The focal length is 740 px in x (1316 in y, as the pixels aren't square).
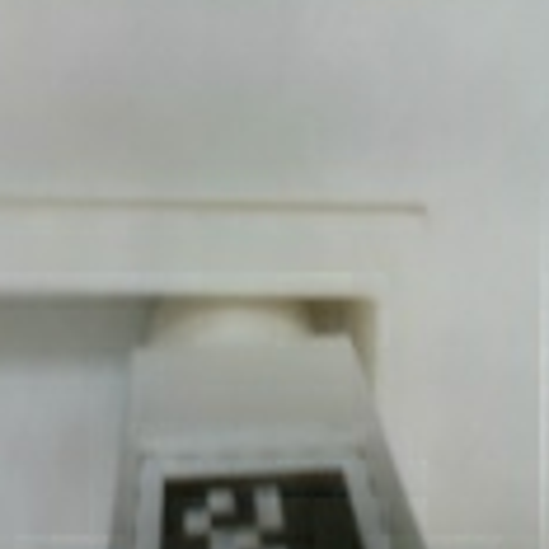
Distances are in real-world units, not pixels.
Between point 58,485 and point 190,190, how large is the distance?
0.166 feet

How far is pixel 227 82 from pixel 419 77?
27 millimetres

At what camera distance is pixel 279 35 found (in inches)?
4.04

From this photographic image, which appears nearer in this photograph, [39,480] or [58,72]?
[58,72]

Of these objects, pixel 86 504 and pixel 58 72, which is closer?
pixel 58 72

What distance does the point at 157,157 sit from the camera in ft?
0.34

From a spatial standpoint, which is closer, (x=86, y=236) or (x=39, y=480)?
(x=86, y=236)

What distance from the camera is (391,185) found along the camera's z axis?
10.8 cm

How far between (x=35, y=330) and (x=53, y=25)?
4.2cm

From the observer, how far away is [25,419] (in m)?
0.13

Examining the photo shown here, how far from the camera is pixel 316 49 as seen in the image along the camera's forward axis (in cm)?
10.3

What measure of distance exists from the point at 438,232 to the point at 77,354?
0.07 metres

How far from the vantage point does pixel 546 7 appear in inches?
4.18

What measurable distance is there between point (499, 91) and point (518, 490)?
35mm

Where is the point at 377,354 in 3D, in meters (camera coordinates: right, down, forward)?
(0.015, 0.007, 0.112)

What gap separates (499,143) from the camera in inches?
4.27

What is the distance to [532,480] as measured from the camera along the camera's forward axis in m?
0.12

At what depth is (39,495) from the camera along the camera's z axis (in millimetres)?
136

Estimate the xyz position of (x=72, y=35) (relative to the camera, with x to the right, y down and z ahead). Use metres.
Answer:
(-0.028, -0.019, 0.100)

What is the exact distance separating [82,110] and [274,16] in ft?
0.09

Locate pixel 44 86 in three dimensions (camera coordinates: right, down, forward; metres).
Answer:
(-0.032, -0.015, 0.101)
